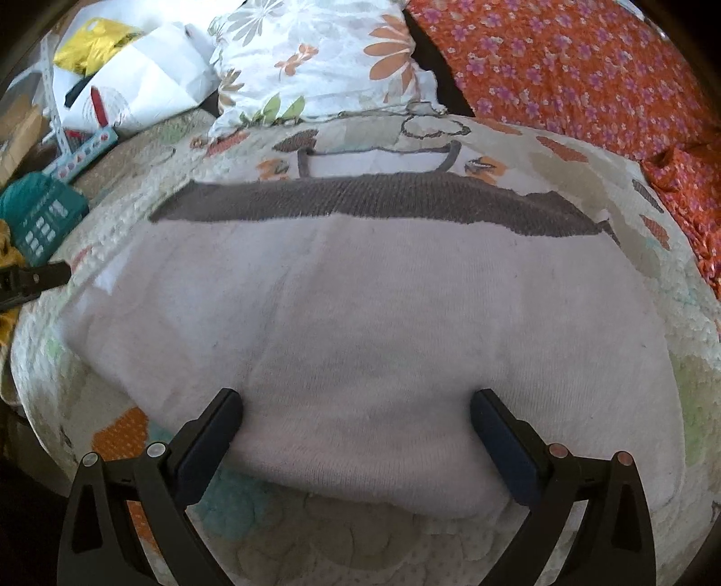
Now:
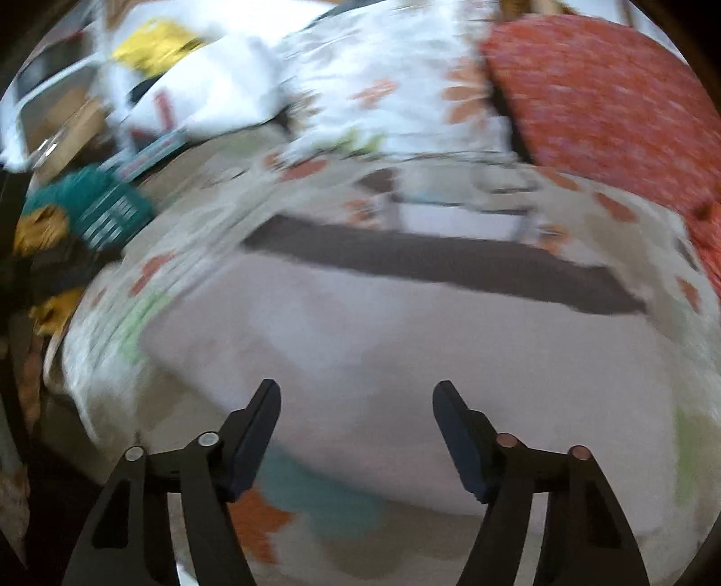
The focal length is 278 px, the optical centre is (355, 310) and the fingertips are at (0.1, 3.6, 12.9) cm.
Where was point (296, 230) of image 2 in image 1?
[204, 195]
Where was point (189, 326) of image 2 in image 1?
[98, 307]
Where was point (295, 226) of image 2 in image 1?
[204, 192]
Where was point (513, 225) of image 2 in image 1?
[439, 161]
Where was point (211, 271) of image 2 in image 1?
[124, 250]
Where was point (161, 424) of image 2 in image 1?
[74, 410]
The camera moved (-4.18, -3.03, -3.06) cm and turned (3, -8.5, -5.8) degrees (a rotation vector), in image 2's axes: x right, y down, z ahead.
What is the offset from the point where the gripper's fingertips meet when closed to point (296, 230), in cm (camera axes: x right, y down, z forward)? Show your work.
Match in image 1: (204, 195)
Lens distortion: too large to triangulate
Depth ≈ 28.5 cm
Right of the camera ≈ -6.4 cm
Down from the camera ≈ -8.6 cm
Offset = (right, down, depth) - fingertips = (-6.4, -8.6, 28.5) - (0.1, 3.6, 12.9) = (-6.5, -12.2, 15.6) cm
Would the fingertips close on that exact spot? no
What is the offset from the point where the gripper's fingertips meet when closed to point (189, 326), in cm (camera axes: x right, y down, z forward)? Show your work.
Match in image 1: (98, 307)
Lens distortion: too large to triangulate
Depth ≈ 23.3 cm
Right of the camera ≈ -16.0 cm
Down from the camera ≈ 1.6 cm
Offset = (right, down, depth) - fingertips = (-16.0, 1.6, 23.3) - (0.1, 3.6, 12.9) = (-16.1, -2.0, 10.4) cm
Would the fingertips close on that exact spot? no
